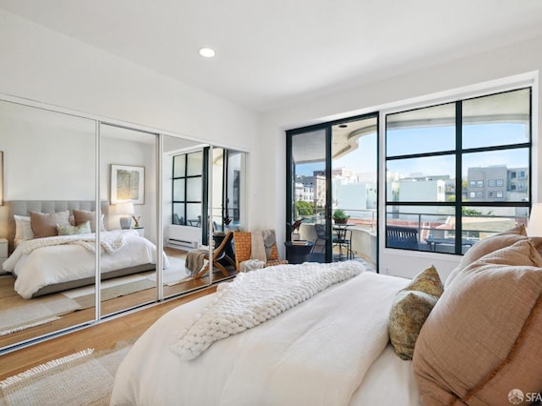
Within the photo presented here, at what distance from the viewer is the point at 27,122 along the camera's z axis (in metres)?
2.33

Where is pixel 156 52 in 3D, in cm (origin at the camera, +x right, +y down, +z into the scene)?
(-115, -151, 279)

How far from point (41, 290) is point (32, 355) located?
603 millimetres

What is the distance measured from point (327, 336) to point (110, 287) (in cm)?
266

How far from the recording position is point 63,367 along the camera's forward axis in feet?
6.46

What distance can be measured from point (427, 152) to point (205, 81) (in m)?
2.85

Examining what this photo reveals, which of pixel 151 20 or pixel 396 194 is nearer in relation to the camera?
pixel 151 20

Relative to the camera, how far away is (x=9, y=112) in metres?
2.20

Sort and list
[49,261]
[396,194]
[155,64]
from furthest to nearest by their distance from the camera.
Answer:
[396,194]
[155,64]
[49,261]

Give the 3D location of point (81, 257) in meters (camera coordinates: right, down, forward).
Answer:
(-1.85, 0.54, 2.70)

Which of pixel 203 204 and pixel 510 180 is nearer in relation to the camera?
pixel 510 180

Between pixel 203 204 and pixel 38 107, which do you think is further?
pixel 203 204

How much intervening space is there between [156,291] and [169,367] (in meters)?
2.27

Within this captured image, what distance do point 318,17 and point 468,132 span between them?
2120 mm

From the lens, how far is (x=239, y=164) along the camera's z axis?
4396 mm

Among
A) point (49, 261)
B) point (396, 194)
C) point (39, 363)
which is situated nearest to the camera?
point (39, 363)

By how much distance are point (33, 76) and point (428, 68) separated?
383cm

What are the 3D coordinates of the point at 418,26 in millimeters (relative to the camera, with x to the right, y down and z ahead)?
(1263, -1518, 2409)

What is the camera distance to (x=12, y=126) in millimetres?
2244

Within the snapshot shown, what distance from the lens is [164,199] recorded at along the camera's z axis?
3.35 meters

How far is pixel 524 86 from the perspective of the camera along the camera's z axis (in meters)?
2.80

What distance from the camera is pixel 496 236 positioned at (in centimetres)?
146

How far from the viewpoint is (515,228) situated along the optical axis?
5.25 feet
